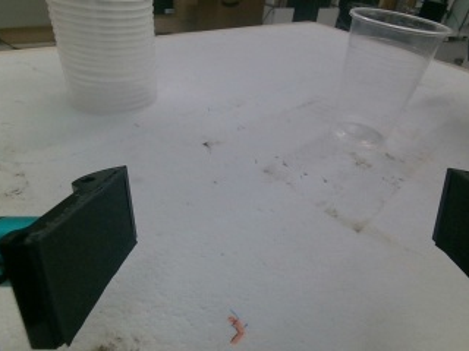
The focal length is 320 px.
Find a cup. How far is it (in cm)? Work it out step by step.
Position in the image: (103, 27)
Endpoints: (60, 57), (152, 53)
Size in the image = sqrt((152 - 60)^2 + (57 - 53)^2) = 92 px
Actual size ≈ 6.5 cm
Distance from the camera = focal length * actual size / size in the image = 320 * 6.5 / 92 = 22.6 cm
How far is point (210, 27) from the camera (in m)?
2.48
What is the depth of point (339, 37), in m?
0.58
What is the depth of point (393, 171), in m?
0.24
